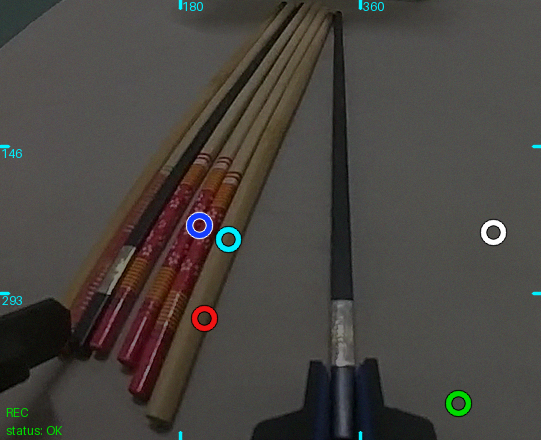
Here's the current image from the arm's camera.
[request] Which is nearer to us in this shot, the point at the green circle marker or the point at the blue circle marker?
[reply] the point at the green circle marker
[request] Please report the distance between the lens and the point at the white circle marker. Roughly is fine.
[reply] 15 centimeters
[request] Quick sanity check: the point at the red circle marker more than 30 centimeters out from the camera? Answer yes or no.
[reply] no
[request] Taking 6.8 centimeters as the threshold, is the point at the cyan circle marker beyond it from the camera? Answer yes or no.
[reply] yes
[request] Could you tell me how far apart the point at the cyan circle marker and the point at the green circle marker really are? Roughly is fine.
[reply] 9 centimeters
